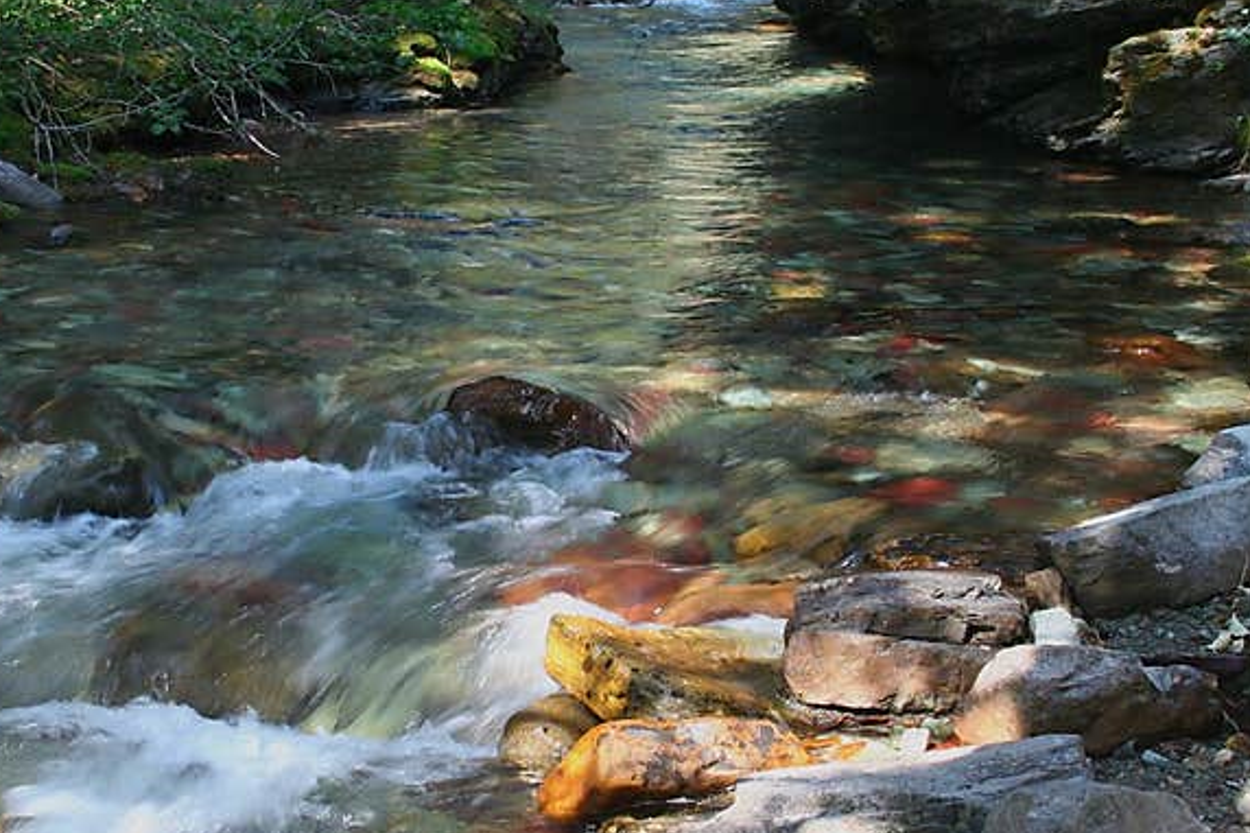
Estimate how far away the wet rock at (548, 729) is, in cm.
433.2
